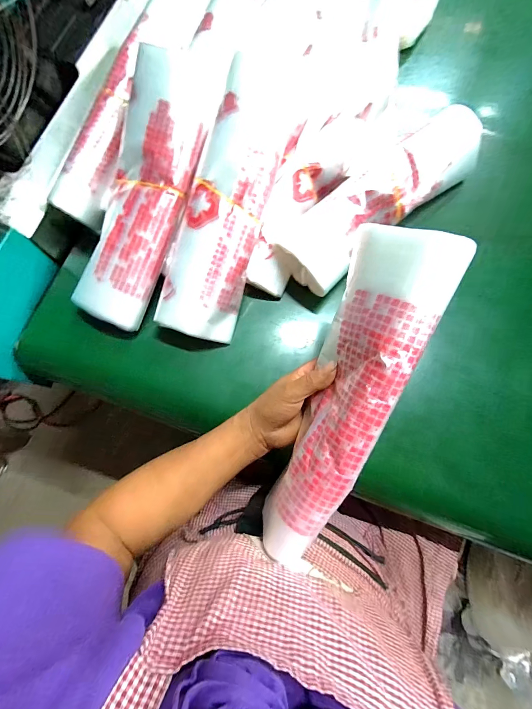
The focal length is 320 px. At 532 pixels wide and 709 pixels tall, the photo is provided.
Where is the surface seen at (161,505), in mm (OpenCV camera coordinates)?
(-103, 148, 312)

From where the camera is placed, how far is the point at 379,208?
403 mm

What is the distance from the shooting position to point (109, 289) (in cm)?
38.3

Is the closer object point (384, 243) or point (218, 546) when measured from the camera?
point (384, 243)

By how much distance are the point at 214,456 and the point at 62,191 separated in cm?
36.1

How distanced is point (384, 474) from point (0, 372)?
507 millimetres

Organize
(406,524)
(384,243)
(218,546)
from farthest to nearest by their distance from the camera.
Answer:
(406,524), (218,546), (384,243)

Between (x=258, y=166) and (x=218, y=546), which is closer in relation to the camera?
(x=218, y=546)

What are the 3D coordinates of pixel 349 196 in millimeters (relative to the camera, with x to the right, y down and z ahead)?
(100, -189, 383)

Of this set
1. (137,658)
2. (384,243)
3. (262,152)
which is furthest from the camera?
(262,152)

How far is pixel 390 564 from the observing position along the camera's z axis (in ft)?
1.437

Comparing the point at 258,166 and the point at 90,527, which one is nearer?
the point at 90,527

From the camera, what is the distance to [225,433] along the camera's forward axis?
338mm

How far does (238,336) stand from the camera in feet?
1.374

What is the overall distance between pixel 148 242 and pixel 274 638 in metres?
0.384

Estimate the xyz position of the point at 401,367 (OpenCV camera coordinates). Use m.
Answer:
(0.102, 0.010, 0.240)

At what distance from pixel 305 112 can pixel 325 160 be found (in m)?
0.055

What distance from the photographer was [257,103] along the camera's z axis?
34.8cm

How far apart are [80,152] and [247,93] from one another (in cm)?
20.8

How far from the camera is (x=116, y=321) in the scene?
0.397 m

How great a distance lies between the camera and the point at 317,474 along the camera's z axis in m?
0.270

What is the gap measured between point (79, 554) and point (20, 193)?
40.0 cm

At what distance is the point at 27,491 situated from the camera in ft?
3.359
